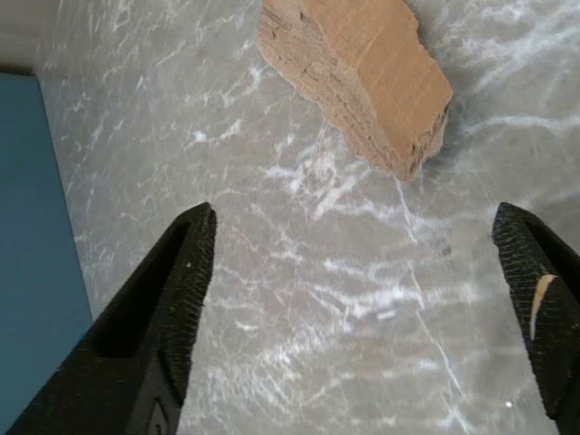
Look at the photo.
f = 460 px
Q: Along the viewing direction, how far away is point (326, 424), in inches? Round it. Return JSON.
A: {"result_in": 9}
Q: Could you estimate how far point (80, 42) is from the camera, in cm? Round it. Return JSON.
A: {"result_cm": 48}
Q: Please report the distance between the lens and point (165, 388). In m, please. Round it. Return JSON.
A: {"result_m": 0.08}
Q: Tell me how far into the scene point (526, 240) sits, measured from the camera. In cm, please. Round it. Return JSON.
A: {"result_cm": 10}
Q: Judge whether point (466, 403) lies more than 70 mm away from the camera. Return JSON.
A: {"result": true}
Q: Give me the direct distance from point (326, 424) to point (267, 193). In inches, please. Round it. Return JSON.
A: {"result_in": 5}
